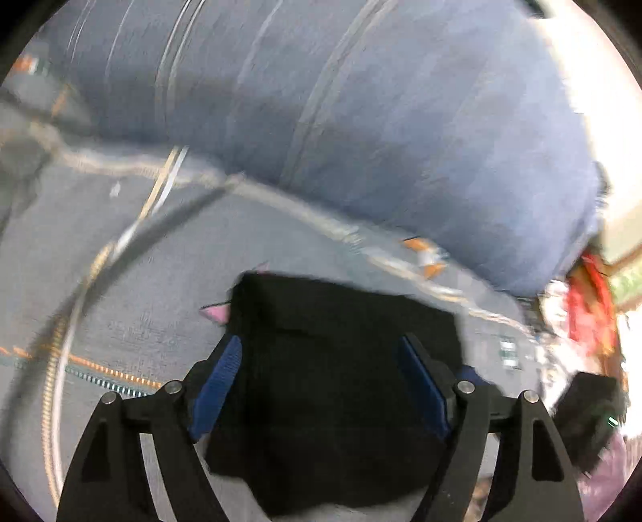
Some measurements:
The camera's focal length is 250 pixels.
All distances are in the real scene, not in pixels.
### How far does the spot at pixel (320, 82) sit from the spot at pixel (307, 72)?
17 mm

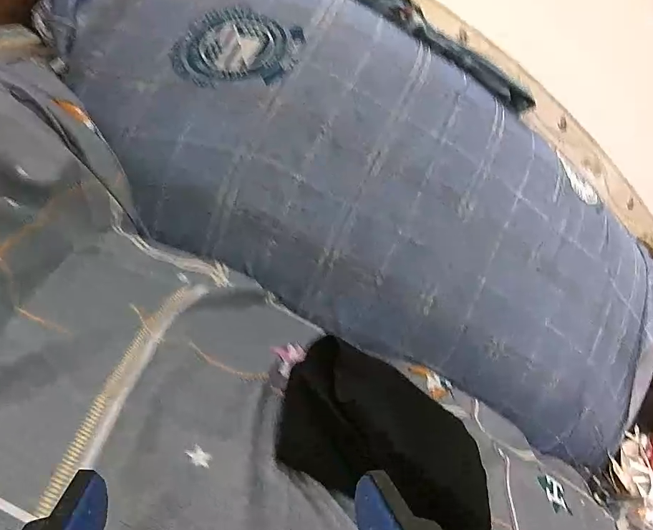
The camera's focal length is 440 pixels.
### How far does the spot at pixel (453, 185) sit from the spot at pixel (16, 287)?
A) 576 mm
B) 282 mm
A

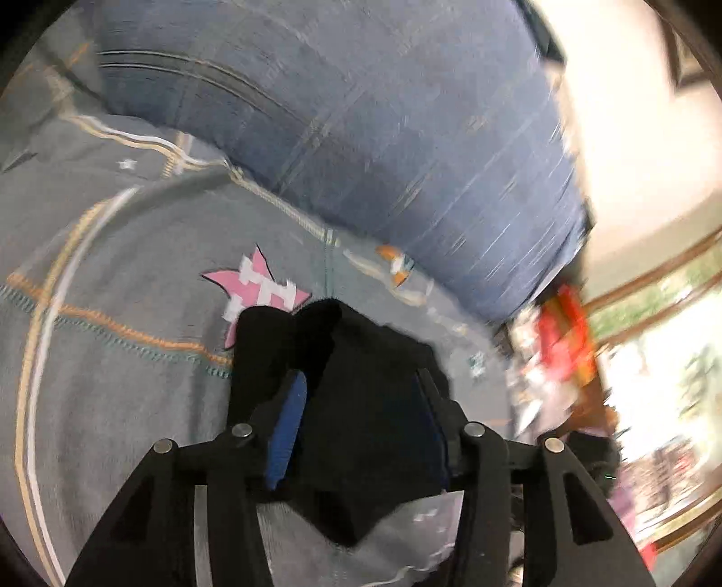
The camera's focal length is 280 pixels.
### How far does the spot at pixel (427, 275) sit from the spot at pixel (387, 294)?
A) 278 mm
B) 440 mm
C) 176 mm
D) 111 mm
C

